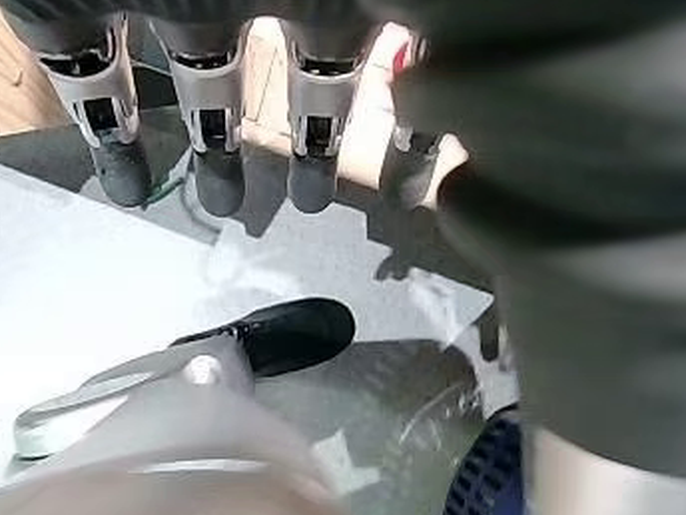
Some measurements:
The camera sees the spot at pixel (623, 422) at a depth of 6.6 centimeters.
Comparing the spot at pixel (114, 150) with the spot at pixel (238, 284), the object at greater depth is the spot at pixel (238, 284).
For the spot at pixel (551, 400) versus the spot at pixel (286, 348), closer to the camera is the spot at pixel (551, 400).
The actual distance between the spot at pixel (238, 284) and the spot at pixel (286, 348) is close to 8.6 centimeters.
